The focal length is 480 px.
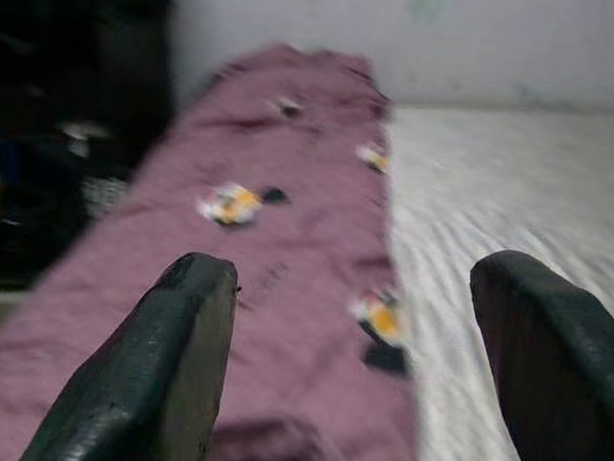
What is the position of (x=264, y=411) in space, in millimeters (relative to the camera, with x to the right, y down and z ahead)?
(-36, 153, 407)

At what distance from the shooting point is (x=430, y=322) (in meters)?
0.543

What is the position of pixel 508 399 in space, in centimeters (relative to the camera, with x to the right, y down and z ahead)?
(3.6, 3.0, 8.5)

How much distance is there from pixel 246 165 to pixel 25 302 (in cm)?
42.4

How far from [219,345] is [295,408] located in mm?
344

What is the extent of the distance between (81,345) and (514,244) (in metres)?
0.574

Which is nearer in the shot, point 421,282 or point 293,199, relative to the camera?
point 421,282

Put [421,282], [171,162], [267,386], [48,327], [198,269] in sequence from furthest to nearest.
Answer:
[171,162], [421,282], [48,327], [267,386], [198,269]

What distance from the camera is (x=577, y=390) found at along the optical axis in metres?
0.062

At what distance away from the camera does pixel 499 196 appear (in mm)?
827

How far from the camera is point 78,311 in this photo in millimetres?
534

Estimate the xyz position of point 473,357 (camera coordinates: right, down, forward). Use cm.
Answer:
(17.3, 13.2, 49.6)

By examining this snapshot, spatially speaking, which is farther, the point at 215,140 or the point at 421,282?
the point at 215,140

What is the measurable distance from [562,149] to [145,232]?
0.876 meters

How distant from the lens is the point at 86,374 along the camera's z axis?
6.1 cm

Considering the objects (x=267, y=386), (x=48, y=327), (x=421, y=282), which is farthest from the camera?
(x=421, y=282)

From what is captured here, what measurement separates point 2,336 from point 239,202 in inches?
14.19

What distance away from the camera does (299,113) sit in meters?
1.080

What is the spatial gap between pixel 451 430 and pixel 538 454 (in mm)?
382

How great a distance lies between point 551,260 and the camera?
0.651 metres

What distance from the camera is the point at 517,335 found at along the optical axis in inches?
3.17

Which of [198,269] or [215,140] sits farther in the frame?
[215,140]

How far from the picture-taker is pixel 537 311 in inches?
2.87
